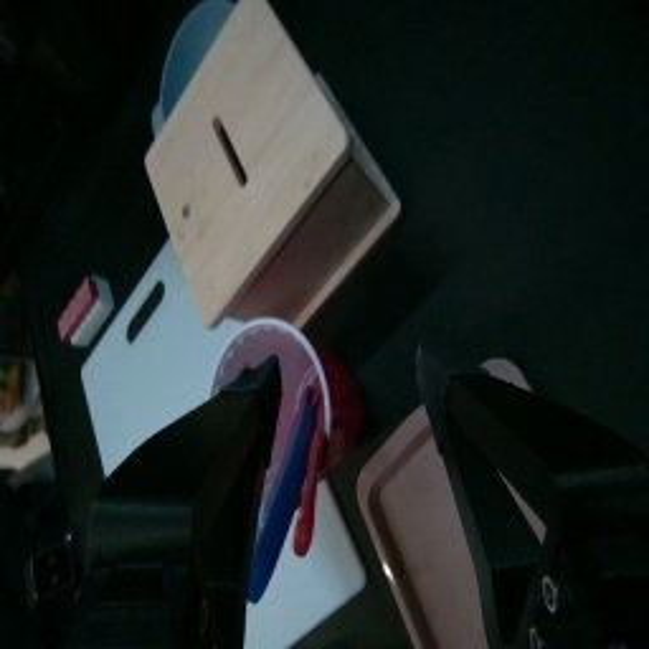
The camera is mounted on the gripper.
Estimate the camera's range to the pink plate at pixel [429, 520]. In centimetres, please.
30.6 centimeters
From the camera's viewpoint, is the wooden box at pixel [264, 166] closer in than the surface at [541, 556]? Write 1 for yes and 0 for no.
0
Between the surface at [493, 242] and the surface at [41, 199], what's closest to the camera?
the surface at [493, 242]
Tell me the distance from the viewpoint to the red cup at pixel [300, 406]. In centimetres, please.
30.2 centimeters
